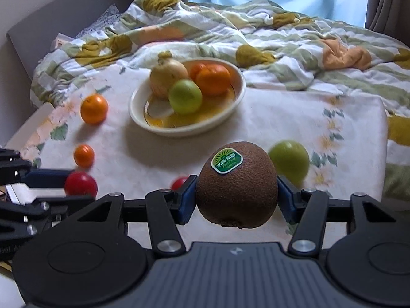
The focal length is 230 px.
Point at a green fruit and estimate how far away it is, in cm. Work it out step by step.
Position in the image: (185, 96)
Opposite edges: (185, 79), (185, 115)
Size in pixels = 115 - 79 = 36 px
Actual size ~ 5.5 cm
Distance from the camera = focal length * actual size / size in pixels = 230 * 5.5 / 36 = 35.1 cm
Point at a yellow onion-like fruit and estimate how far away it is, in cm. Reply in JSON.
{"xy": [168, 76], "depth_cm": 36.2}
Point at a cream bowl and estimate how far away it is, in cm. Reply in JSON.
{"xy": [183, 132], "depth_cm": 29.8}
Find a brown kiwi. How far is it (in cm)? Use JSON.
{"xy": [237, 185], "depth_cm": 11.2}
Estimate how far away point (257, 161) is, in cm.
12.1
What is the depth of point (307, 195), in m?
0.097
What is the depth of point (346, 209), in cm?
8.5
